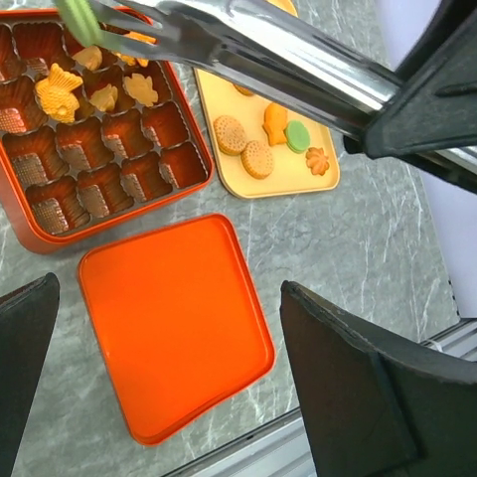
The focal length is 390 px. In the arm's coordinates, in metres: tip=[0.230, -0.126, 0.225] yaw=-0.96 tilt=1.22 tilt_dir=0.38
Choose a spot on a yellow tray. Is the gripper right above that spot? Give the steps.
Yellow tray: at (291, 178)
Going straight down, the gripper lands at: (41, 320)
Offset right in the image ≈ 0.302 m
Offset up in the image ≈ 0.203 m
Image right, in the arm's axes = (cos(yaw), sin(yaw)) = (cos(-0.96), sin(-0.96)) = (0.574, -0.819)
Image up, in the arm's axes = (-sin(yaw), cos(yaw)) = (0.819, 0.574)
Move = offset right × image right + offset up × image up = 0.302 × (0.574, -0.819) + 0.203 × (0.819, 0.574) = (0.340, -0.131) m
Goal = tip + move = (0.230, -0.126) + (0.340, -0.131) = (0.570, -0.257) m
Distance to move = √(0.340² + (-0.131)²) = 0.364 m
Lined up (within 0.02 m)? 0.364 ≥ 0.02, so no
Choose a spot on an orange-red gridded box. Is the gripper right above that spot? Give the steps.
Orange-red gridded box: at (33, 238)
Going straight down, the gripper lands at: (41, 320)
Offset right in the image ≈ -0.021 m
Offset up in the image ≈ 0.059 m
Image right, in the arm's axes = (cos(yaw), sin(yaw)) = (cos(-0.96), sin(-0.96)) = (0.574, -0.819)
Image up, in the arm's axes = (-sin(yaw), cos(yaw)) = (0.819, 0.574)
Move = offset right × image right + offset up × image up = -0.021 × (0.574, -0.819) + 0.059 × (0.819, 0.574) = (0.036, 0.051) m
Goal = tip + move = (0.230, -0.126) + (0.036, 0.051) = (0.266, -0.075) m
Distance to move = √(0.036² + 0.051²) = 0.062 m
Lined up (within 0.02 m)? 0.062 ≥ 0.02, so no
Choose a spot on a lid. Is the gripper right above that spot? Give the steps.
Lid: at (175, 310)
Going straight down, the gripper lands at: (41, 320)
Offset right in the image ≈ 0.129 m
Offset up in the image ≈ 0.016 m
Image right, in the arm's axes = (cos(yaw), sin(yaw)) = (cos(-0.96), sin(-0.96)) = (0.574, -0.819)
Image up, in the arm's axes = (-sin(yaw), cos(yaw)) = (0.819, 0.574)
Move = offset right × image right + offset up × image up = 0.129 × (0.574, -0.819) + 0.016 × (0.819, 0.574) = (0.087, -0.096) m
Goal = tip + move = (0.230, -0.126) + (0.087, -0.096) = (0.317, -0.222) m
Distance to move = √(0.087² + (-0.096)²) = 0.130 m
Lined up (within 0.02 m)? 0.130 ≥ 0.02, so no
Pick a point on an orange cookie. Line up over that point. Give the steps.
Orange cookie: at (228, 128)
Going straight down, the gripper lands at: (41, 320)
Offset right in the image ≈ 0.185 m
Offset up in the image ≈ 0.232 m
Image right, in the arm's axes = (cos(yaw), sin(yaw)) = (cos(-0.96), sin(-0.96)) = (0.574, -0.819)
Image up, in the arm's axes = (-sin(yaw), cos(yaw)) = (0.819, 0.574)
Move = offset right × image right + offset up × image up = 0.185 × (0.574, -0.819) + 0.232 × (0.819, 0.574) = (0.296, -0.018) m
Goal = tip + move = (0.230, -0.126) + (0.296, -0.018) = (0.526, -0.144) m
Distance to move = √(0.296² + (-0.018)²) = 0.297 m
Already lined up (within 0.02 m)? 0.297 ≥ 0.02, so no
